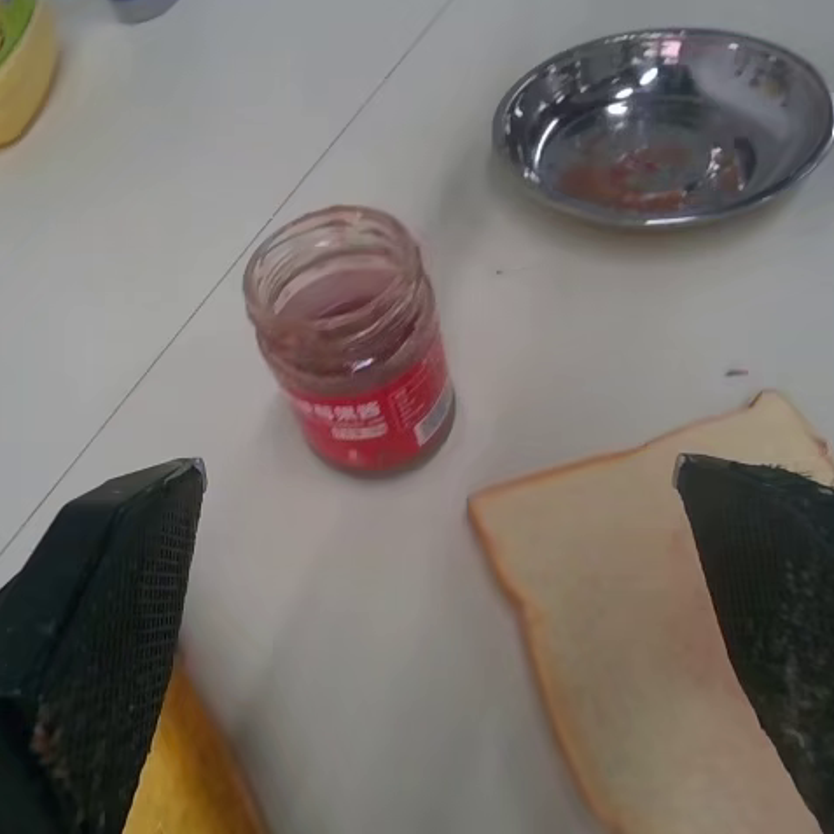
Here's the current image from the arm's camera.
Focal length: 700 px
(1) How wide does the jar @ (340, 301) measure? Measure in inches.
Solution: 2.1 in
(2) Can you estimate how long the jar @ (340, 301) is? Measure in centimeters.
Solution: 9.0 cm
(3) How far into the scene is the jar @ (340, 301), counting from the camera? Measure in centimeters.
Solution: 20.5 cm
